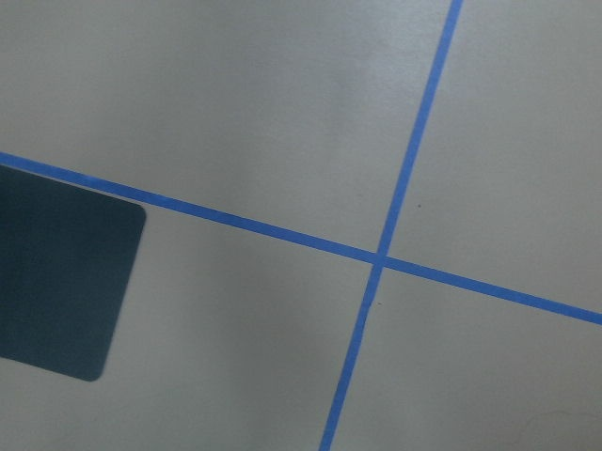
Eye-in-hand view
the spot at (x=504, y=131) further than 20 inches from cam
A) No
B) Yes
=> A
Give me the depth of the spot at (x=541, y=67).
A) 22.9 inches
B) 10.4 inches
C) 15.4 inches
D) 7.0 inches
=> C
What depth would a depth sensor at the camera report for the spot at (x=7, y=186)?
A) 24.1 inches
B) 15.0 inches
C) 38.7 inches
D) 62.0 inches
=> B
dist the spot at (x=443, y=406) to the spot at (x=354, y=62)?
A) 28.2 inches
B) 12.8 inches
C) 19.0 inches
D) 41.8 inches
=> B
What is the distance between the camera and the spot at (x=101, y=86)?
A) 7.2 inches
B) 15.0 inches
C) 3.5 inches
D) 1.7 inches
=> B
What's the depth of the spot at (x=354, y=62) in this frame?
A) 15.2 inches
B) 3.4 inches
C) 7.1 inches
=> A
From the camera, how far is the spot at (x=100, y=230)?
A) 72.5 inches
B) 15.2 inches
C) 33.2 inches
D) 6.9 inches
=> B
camera to the spot at (x=443, y=406) distance pls
A) 15.8 inches
B) 49.5 inches
C) 23.1 inches
D) 33.8 inches
=> A
